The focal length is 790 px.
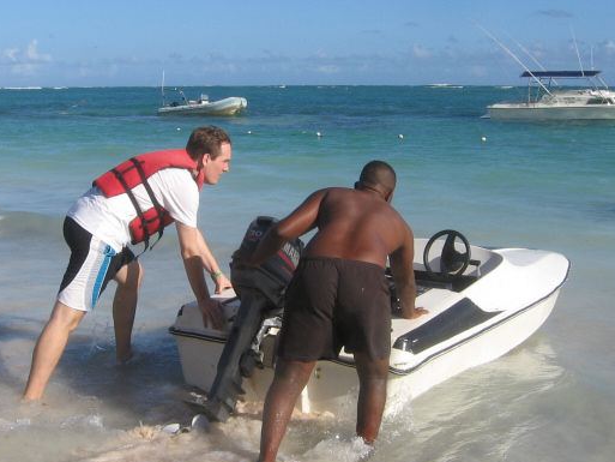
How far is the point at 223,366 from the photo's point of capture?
397cm

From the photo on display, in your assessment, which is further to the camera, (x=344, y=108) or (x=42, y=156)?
(x=344, y=108)

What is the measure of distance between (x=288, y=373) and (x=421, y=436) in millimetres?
1121

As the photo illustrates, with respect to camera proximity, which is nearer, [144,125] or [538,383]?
[538,383]

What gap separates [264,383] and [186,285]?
11.2ft

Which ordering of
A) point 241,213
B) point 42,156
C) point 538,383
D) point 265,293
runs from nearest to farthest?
point 265,293
point 538,383
point 241,213
point 42,156

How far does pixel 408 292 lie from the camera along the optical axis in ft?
13.5

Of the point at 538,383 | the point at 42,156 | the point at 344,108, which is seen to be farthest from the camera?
the point at 344,108

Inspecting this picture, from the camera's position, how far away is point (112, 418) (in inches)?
176

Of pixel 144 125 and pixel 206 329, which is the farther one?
pixel 144 125

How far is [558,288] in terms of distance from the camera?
583 centimetres

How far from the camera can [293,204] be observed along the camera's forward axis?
13.6 metres

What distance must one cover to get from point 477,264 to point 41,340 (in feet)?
9.48

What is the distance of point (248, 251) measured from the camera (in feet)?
13.0

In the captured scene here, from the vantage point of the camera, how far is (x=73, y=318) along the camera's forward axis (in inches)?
171

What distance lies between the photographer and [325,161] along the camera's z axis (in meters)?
21.6

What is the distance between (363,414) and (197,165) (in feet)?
5.37

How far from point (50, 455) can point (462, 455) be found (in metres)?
2.10

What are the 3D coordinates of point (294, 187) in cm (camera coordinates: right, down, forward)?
(-27, -87, 1600)

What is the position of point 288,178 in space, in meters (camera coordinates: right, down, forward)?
(-0.43, -1.18, 17.66)

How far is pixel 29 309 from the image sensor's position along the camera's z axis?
6566 mm

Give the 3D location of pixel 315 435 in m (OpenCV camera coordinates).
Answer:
(0.04, 1.08, 4.19)

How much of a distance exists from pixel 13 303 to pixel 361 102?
2809 inches
